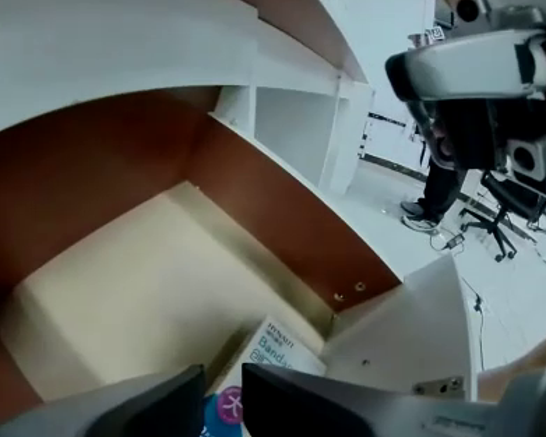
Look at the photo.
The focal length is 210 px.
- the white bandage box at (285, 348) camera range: 0.180 metres
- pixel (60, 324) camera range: 0.101 metres
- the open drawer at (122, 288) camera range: 0.151 metres
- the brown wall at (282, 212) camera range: 0.242 metres
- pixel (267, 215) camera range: 0.252 metres
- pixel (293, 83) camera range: 0.335 metres
